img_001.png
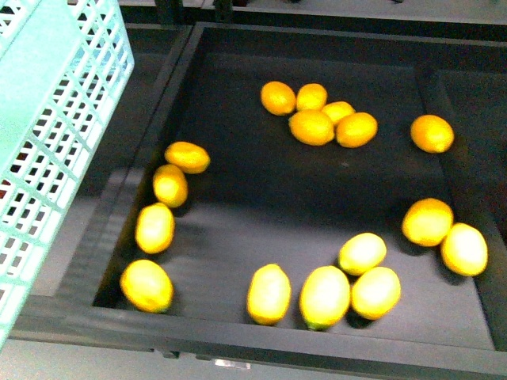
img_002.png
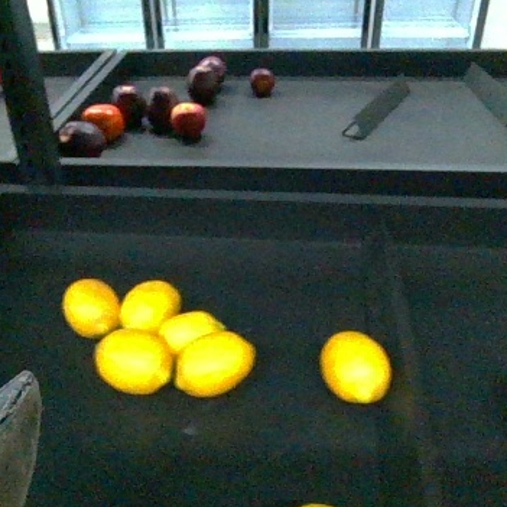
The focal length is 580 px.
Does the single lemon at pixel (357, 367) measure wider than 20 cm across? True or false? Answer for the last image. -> False.
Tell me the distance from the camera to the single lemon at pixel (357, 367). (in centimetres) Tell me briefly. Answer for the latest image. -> 59.0 cm or so.
